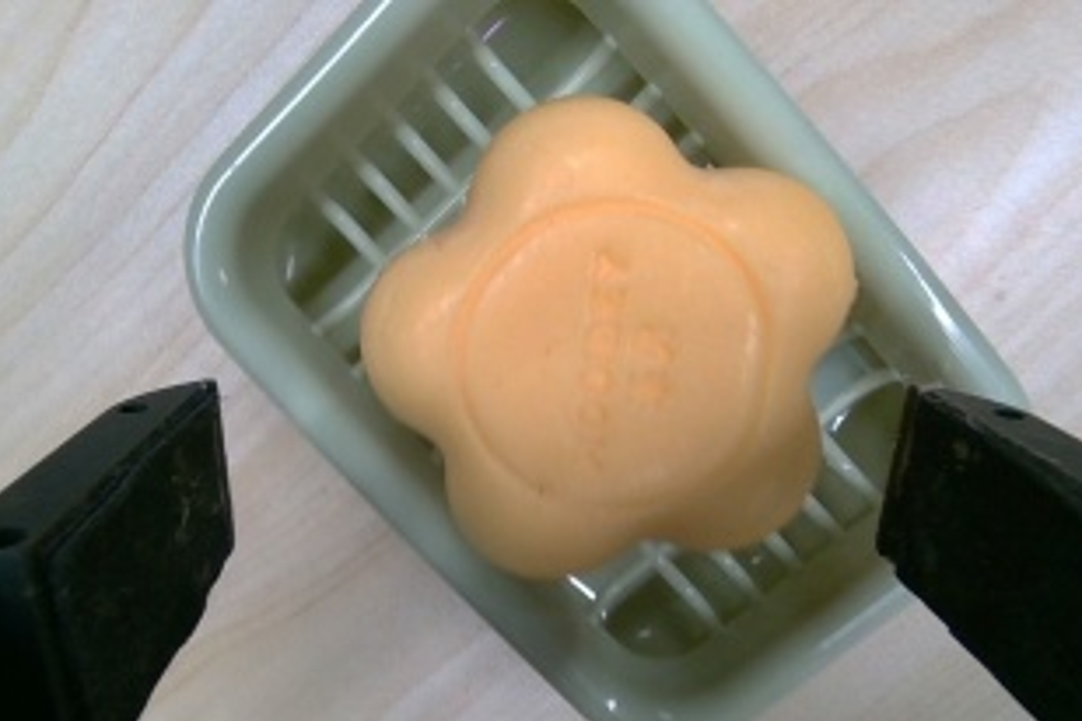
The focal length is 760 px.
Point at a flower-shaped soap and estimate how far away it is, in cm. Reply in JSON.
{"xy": [600, 330], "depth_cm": 9.3}
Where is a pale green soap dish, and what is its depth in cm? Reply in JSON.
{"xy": [677, 638], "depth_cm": 14.1}
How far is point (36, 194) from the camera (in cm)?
14.8
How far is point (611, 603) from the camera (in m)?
0.148
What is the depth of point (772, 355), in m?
0.092
